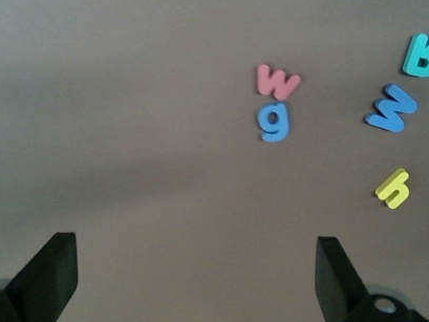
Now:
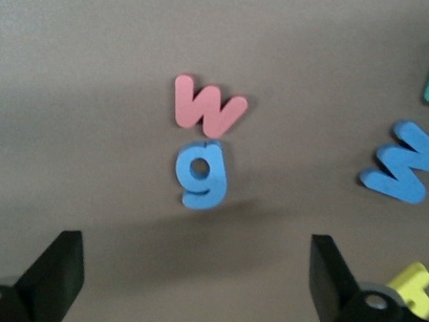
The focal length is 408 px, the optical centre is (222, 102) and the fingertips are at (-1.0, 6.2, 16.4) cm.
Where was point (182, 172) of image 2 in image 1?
[262, 120]
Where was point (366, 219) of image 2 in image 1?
[370, 143]
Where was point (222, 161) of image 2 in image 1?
[286, 113]
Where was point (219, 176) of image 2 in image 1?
[284, 122]
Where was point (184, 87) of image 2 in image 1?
[263, 71]
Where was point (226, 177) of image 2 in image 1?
[288, 122]
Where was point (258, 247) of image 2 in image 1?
[307, 162]
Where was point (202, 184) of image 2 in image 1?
[274, 127]
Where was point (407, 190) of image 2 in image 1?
[393, 124]
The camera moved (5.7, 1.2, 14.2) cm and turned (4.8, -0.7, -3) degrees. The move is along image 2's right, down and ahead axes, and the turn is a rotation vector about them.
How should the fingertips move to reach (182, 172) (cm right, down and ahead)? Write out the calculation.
In image 1: (262, 120)
Lens distortion: small
With the camera's turn undone = (262, 120) rotated by (-4.8, 0.7, 3) degrees = (265, 157)
Disparity in x = 265 - 182 = 83 px
Pixels from centre = 265 - 222 = 43 px
Depth = (focal length * move right - pixels from centre * move ahead) / disparity = (408 * 5.7 - 43 * 14.2) / 83 = (2325.6 - 610.6) / 83 = 1715 / 83 = 20.7 cm
Right of the camera = (x - centre x) * depth / focal length = (182 - 222) * 20.7 / 408 = -2.0 cm
Down from the camera = (y - centre y) * depth / focal length = (172 - 102) * 20.7 / 408 = 3.6 cm
From the fingertips = (right, down, depth) - fingertips = (-2.0, 3.6, 20.7) - (-1.0, 6.2, 16.4) = (-1.0, -2.6, 4.3) cm
Between the fingers? no
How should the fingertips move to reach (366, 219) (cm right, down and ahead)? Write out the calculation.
In image 1: (370, 143)
Lens distortion: small
With the camera's turn undone = (370, 143) rotated by (-4.8, 0.7, 3) degrees = (374, 186)
Disparity in y = 186 - 219 = -33 px
Pixels from centre = 186 - 102 = 84 px
Depth = (focal length * move down - pixels from centre * move ahead) / disparity = (408 * 1.2 - 84 * 14.2) / (-33) = (489.6 - 1192.8) / (-33) = -703.2 / (-33) = 21.3 cm
Right of the camera = (x - centre x) * depth / focal length = (366 - 222) * 21.3 / 408 = 7.5 cm
Down from the camera = (y - centre y) * depth / focal length = (219 - 102) * 21.3 / 408 = 6.1 cm
From the fingertips = (right, down, depth) - fingertips = (7.5, 6.1, 21.3) - (-1.0, 6.2, 16.4) = (8.5, -0.1, 4.9) cm
Between the fingers? no
